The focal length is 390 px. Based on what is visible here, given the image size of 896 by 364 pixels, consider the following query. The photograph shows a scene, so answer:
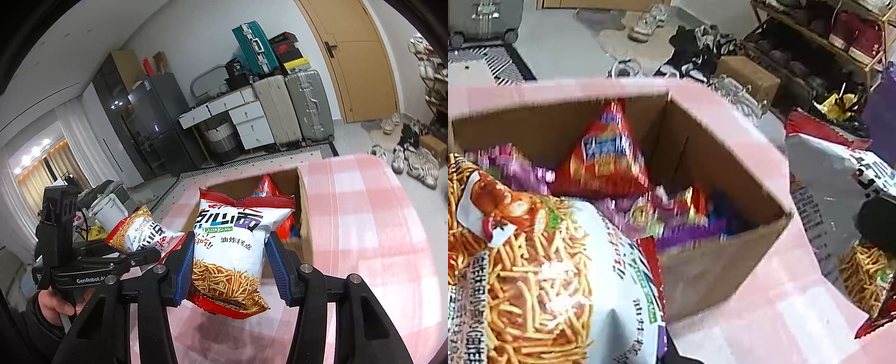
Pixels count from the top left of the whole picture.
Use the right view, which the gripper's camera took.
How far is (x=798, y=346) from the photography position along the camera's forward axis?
32.2 centimetres

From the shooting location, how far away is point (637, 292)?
0.095 meters

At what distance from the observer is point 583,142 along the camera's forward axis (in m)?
0.311

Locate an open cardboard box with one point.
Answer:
(727,262)

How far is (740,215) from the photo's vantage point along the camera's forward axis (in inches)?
13.08

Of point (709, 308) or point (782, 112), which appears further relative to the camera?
point (782, 112)

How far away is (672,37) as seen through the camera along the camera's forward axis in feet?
7.473

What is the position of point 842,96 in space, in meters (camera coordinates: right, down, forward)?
(0.655, -0.327, 1.355)

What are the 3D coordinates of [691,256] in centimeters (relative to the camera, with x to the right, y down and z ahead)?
(1.2, 4.3, 22.3)

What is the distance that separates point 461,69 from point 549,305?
172.0cm

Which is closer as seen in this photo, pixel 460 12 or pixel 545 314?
pixel 545 314

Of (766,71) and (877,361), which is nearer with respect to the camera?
(877,361)

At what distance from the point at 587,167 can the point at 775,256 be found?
0.224 metres

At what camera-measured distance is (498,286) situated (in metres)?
0.074

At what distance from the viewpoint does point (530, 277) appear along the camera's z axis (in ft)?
0.258

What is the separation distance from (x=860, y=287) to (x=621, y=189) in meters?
0.184

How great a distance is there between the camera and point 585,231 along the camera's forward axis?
96mm

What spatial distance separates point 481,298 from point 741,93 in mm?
1731
